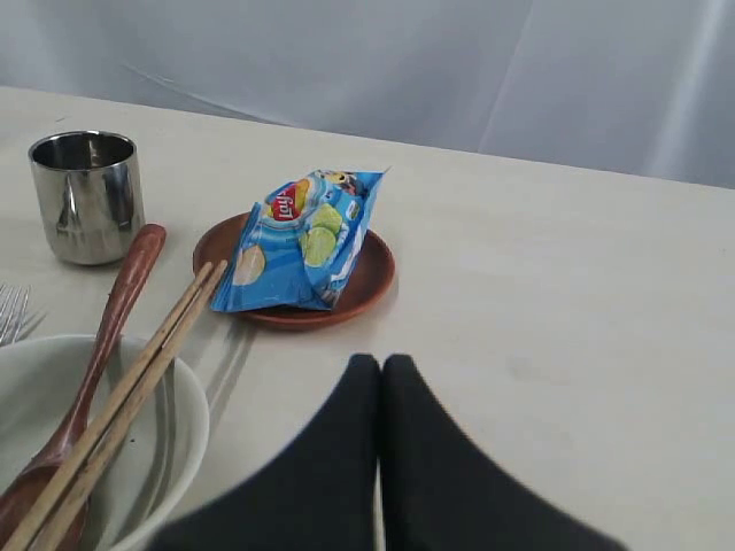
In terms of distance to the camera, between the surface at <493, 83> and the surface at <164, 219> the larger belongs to the surface at <493, 83>.
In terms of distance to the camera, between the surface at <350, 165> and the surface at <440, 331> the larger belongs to the surface at <350, 165>.
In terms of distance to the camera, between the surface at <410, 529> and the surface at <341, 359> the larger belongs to the surface at <341, 359>.
